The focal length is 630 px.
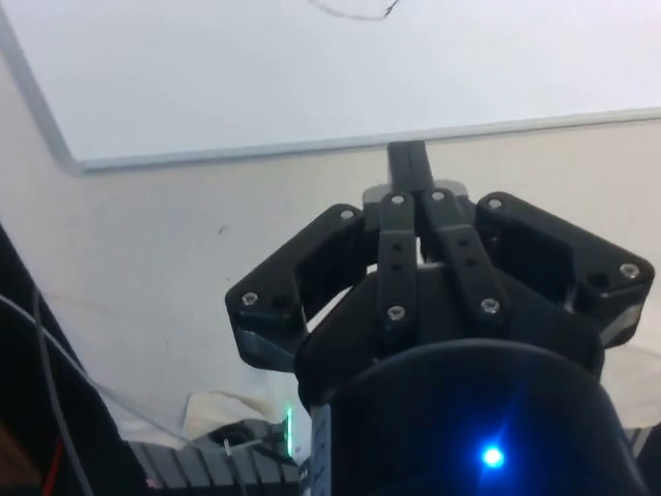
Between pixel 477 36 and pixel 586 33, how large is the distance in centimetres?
8.6

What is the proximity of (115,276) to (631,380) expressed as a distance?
662 mm

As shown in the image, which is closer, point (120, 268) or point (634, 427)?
point (120, 268)

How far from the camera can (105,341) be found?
2.590 ft

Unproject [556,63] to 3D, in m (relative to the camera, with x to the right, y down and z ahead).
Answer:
(0.185, -0.162, 0.525)

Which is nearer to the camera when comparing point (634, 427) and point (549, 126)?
point (549, 126)

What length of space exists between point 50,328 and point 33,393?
0.30 m

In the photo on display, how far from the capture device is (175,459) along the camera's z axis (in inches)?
39.60

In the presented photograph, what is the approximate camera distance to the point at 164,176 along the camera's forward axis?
0.60 m

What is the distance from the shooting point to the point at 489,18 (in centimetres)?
49.6

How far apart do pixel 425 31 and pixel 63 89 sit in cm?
30.5

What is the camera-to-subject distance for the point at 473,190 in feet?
2.03

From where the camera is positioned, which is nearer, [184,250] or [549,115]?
[549,115]

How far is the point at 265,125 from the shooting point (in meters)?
0.56

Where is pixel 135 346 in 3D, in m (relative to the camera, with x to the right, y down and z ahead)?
(-0.249, 0.111, 0.798)

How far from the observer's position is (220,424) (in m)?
0.90

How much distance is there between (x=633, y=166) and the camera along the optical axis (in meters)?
0.60
